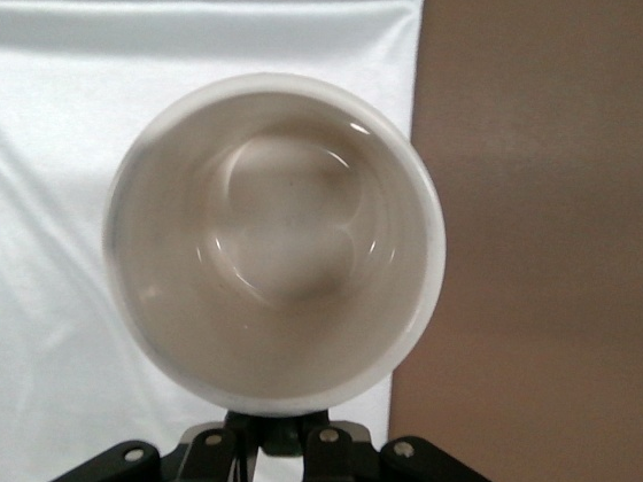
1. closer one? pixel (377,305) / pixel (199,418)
Pixel (377,305).
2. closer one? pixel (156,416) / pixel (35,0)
Pixel (35,0).
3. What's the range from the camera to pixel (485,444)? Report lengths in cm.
35.7cm.
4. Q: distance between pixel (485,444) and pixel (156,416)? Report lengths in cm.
27.1cm.
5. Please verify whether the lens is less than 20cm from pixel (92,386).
No.
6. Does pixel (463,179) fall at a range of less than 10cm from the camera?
No.
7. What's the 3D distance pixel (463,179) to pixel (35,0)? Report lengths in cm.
34.0cm.
